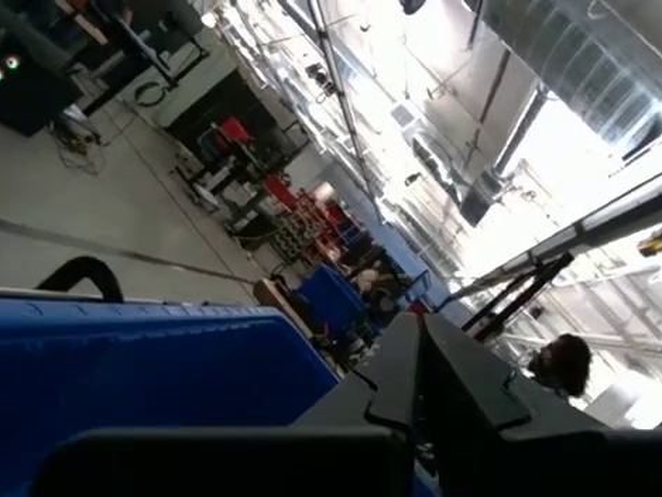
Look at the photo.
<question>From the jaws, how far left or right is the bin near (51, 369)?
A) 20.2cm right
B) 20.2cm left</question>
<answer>B) 20.2cm left</answer>
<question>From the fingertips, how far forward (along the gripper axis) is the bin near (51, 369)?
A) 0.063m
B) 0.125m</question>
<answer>B) 0.125m</answer>
